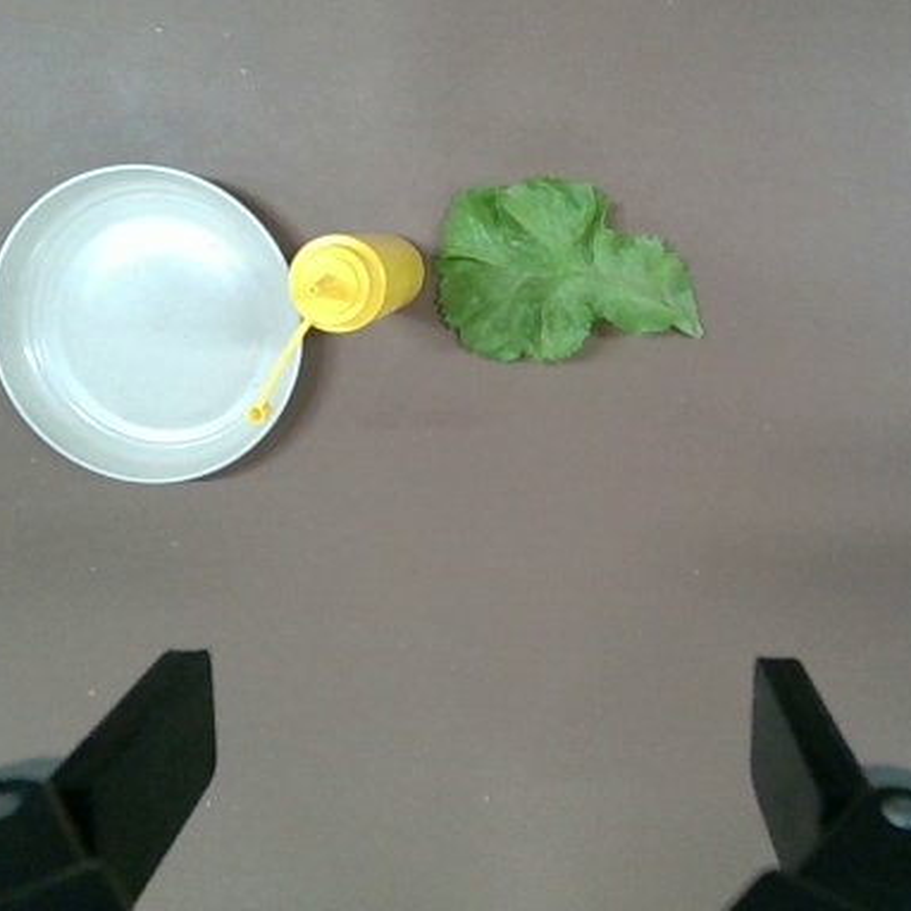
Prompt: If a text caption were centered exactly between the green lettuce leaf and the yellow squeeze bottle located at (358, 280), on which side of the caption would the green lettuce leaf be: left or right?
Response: right

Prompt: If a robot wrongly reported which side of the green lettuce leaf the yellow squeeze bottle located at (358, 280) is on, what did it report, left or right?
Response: right

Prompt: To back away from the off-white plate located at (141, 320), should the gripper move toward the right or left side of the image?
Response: right

